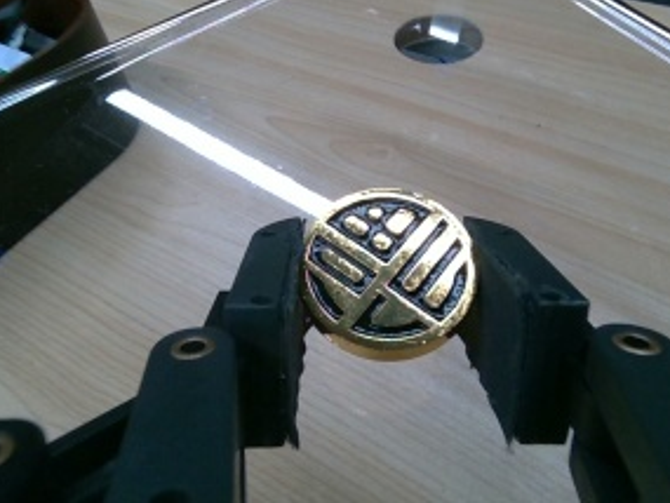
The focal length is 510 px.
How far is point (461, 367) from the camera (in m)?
0.172
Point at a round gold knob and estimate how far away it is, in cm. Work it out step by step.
Location: (389, 276)
Edge pixels: (389, 191), (389, 358)
Span in pixels = 358 - 191 = 167 px
True span ≈ 3.1 cm
Depth = focal length * true span / span in pixels = 510 * 3.1 / 167 = 9.5 cm
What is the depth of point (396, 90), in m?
0.266
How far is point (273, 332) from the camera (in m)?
0.072
